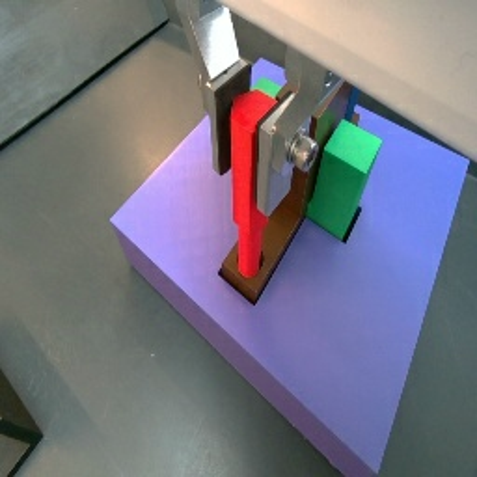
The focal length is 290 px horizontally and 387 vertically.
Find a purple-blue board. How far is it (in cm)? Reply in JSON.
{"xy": [330, 340], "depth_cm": 19.2}
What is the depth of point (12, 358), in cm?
24.5
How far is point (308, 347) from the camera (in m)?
0.191
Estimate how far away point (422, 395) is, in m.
0.226
